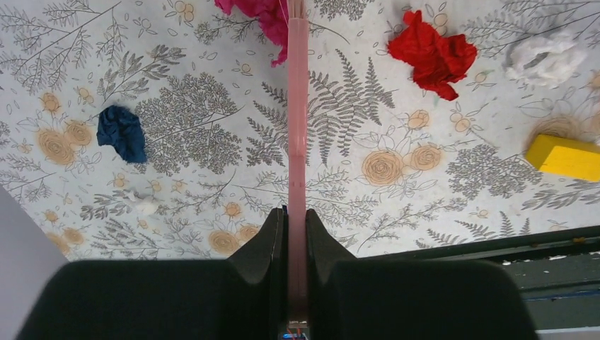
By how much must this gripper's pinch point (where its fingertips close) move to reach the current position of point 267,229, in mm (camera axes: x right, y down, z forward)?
(-10, 1, -39)

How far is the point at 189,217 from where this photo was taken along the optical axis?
0.370 m

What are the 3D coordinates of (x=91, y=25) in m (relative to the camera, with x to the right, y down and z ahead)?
(-0.190, -0.134, 0.272)

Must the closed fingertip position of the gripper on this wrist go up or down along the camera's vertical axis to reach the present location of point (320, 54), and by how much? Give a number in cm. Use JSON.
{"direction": "up", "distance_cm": 11.9}

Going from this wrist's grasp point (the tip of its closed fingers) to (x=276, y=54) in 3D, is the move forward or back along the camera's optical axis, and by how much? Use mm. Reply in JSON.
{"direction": "forward", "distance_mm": 113}

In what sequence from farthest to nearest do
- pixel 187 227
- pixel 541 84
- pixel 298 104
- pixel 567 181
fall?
pixel 187 227
pixel 567 181
pixel 541 84
pixel 298 104

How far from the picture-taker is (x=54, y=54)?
0.953 ft

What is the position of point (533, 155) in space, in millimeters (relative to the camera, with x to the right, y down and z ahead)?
(204, -16, 264)

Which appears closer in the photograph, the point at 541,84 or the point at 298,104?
the point at 298,104

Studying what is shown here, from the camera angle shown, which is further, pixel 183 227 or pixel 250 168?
pixel 183 227

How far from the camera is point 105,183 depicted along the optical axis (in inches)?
14.27

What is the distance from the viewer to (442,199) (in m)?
0.310

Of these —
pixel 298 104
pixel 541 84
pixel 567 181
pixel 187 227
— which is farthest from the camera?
pixel 187 227

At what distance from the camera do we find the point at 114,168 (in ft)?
1.145

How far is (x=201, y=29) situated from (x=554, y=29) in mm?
278

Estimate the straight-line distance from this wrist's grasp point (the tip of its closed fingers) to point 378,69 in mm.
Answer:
166

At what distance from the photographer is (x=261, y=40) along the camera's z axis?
25.8 centimetres

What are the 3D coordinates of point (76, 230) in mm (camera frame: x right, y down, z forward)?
(-308, 78, 412)

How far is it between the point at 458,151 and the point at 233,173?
0.226 m

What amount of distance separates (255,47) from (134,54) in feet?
0.382

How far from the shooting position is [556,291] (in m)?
0.345

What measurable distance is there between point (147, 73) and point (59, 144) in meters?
0.155

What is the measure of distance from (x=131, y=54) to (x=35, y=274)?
38.7 cm

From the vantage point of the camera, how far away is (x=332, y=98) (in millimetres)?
275

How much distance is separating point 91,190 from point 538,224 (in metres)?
0.507

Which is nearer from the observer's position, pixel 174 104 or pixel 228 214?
pixel 174 104

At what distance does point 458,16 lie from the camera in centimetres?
23.0
